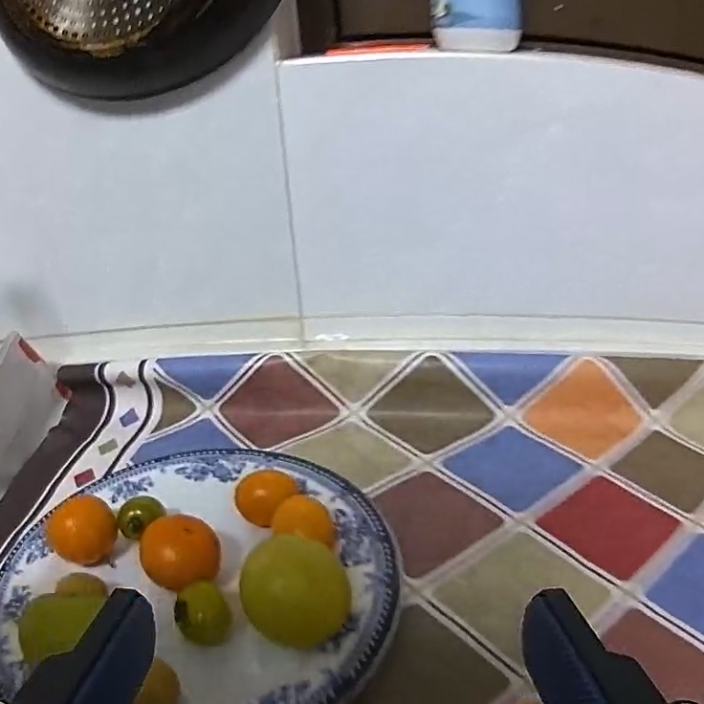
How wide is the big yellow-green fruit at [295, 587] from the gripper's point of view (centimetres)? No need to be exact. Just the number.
5
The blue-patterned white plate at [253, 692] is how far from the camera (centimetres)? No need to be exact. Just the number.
23
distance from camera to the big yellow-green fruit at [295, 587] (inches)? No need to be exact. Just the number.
9
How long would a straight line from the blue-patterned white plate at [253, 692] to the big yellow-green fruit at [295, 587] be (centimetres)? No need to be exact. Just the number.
5
